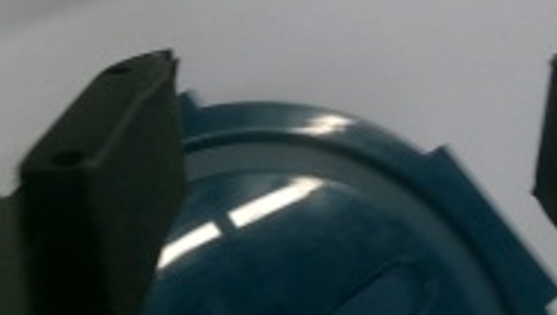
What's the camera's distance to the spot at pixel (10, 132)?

238 mm.

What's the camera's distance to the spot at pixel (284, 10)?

270 mm.

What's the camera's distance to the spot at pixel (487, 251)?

171 mm.

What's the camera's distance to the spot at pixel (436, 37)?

272 mm.

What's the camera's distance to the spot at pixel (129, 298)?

86 mm.

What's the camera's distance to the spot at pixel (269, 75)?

256 mm.

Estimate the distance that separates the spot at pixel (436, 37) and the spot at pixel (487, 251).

127 mm.

